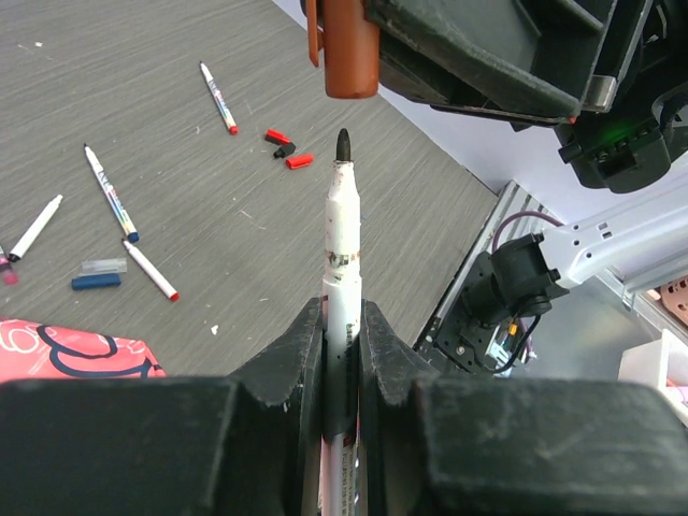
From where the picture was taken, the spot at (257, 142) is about 58.3 centimeters away.
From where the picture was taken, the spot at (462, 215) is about 68.9 centimeters away.
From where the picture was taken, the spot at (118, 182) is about 47.3 centimeters away.
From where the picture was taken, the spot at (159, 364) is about 40.3 centimeters away.
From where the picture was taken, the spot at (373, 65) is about 8.3 centimeters away.
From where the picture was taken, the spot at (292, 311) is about 48.8 centimeters away.
